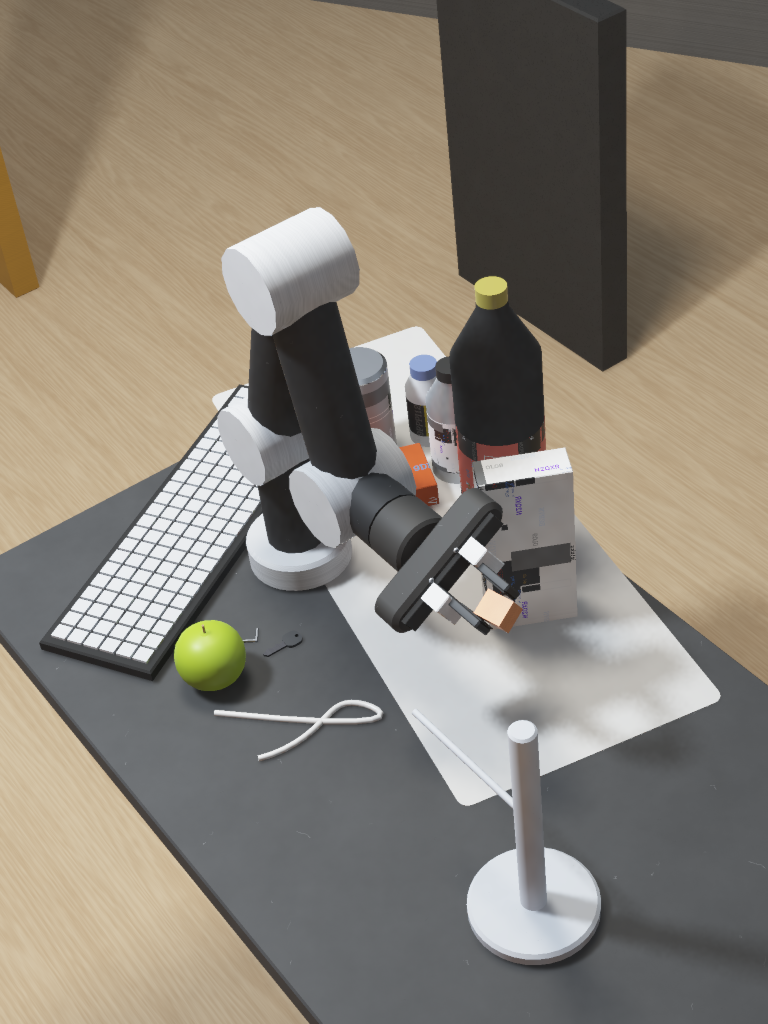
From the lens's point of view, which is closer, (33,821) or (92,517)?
(92,517)

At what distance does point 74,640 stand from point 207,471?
0.884 ft

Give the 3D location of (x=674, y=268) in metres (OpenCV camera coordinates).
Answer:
(0.568, -0.476, 3.362)

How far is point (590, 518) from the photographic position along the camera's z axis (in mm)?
2860

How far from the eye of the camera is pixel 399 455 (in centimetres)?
159.1

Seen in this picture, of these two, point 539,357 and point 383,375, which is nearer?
point 539,357

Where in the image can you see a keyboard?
[163,564]

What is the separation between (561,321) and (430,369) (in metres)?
1.375

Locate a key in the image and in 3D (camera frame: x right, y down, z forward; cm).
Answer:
(286,642), at (-9.6, 12.9, 169.9)

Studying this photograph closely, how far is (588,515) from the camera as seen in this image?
9.401ft

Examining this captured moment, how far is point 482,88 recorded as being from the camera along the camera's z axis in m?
3.030

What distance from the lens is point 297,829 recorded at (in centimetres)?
153.2

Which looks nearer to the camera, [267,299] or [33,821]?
[267,299]

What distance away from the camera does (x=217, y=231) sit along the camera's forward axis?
3.621 meters

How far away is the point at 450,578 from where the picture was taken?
1.508m

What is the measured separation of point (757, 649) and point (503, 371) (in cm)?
116.0

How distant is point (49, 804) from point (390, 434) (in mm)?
966

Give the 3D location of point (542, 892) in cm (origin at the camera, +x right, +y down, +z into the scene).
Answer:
(13.1, 31.3, 141.6)

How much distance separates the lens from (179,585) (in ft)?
5.752
